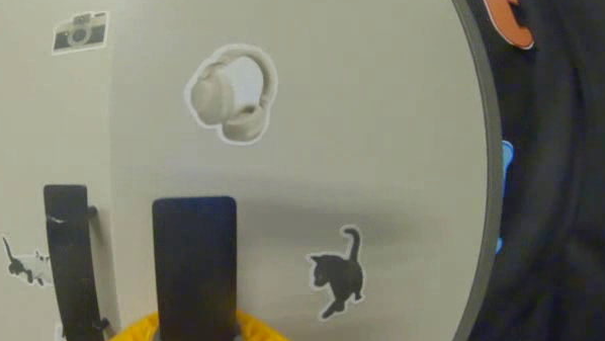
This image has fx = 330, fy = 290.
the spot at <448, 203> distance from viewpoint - 0.202 metres
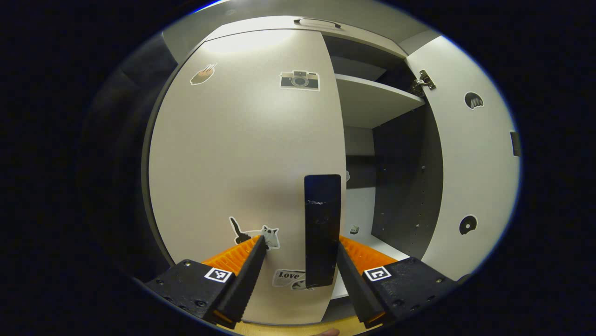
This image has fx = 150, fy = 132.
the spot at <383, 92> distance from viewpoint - 0.220 metres
